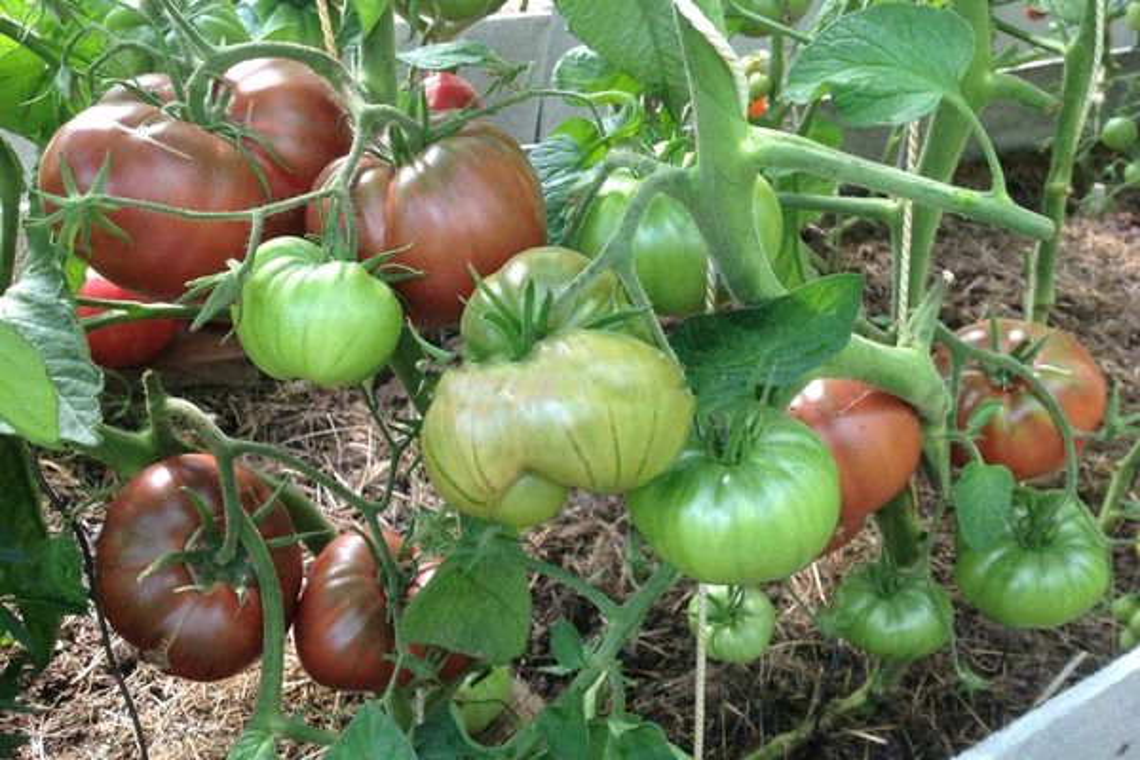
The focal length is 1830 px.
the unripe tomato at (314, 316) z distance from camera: 0.696 meters
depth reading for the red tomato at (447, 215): 0.735 meters
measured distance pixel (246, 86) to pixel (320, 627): 0.305 meters
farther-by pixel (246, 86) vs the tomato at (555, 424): 0.138 meters
